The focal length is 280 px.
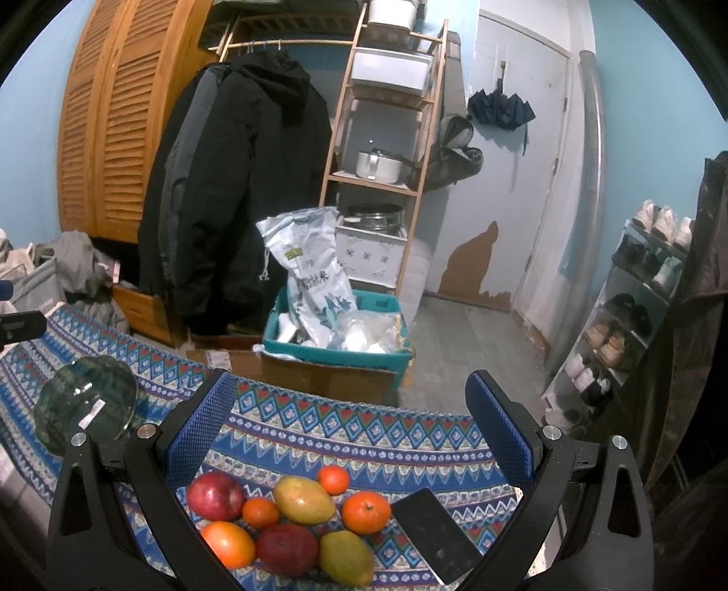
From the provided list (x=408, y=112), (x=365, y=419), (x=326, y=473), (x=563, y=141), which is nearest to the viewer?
(x=326, y=473)

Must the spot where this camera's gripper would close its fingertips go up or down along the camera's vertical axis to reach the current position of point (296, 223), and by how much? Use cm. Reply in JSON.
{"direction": "up", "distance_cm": 20.7}

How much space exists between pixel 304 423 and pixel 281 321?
1.177ft

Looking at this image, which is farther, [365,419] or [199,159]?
[199,159]

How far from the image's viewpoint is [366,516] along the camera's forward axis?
26.3 cm

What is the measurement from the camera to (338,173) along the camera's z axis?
2.762 feet

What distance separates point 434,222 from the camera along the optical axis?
1.12 metres

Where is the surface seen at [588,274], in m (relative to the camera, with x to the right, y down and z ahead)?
(1.188, -0.098, 1.041)

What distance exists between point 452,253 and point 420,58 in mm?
1251

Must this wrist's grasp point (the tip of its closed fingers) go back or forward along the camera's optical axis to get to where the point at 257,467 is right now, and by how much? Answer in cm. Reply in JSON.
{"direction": "forward", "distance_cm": 20.6}

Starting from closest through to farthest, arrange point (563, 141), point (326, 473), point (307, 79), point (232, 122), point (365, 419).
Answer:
point (326, 473), point (365, 419), point (232, 122), point (307, 79), point (563, 141)

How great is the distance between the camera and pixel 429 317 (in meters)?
1.58

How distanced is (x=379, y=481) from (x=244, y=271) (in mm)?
626

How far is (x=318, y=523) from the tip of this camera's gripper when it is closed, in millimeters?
276

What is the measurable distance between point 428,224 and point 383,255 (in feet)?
1.30

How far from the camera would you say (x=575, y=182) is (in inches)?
46.53

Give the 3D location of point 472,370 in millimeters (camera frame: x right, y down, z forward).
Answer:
(561, 355, 1190)

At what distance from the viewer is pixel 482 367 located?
121.6cm

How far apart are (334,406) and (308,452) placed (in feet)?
0.30

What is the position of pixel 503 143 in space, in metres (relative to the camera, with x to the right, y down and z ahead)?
(0.889, -0.883, 1.307)

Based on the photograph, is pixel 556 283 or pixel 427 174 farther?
pixel 556 283

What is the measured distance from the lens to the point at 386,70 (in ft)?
1.98

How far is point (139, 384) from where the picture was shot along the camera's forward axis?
395mm

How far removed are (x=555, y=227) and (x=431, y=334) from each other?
106.7 centimetres

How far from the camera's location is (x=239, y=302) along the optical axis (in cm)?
77.4

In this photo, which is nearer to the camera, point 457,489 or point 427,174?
point 457,489

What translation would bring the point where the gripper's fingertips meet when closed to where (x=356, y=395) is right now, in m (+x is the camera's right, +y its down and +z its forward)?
(0.011, 0.230, 0.573)
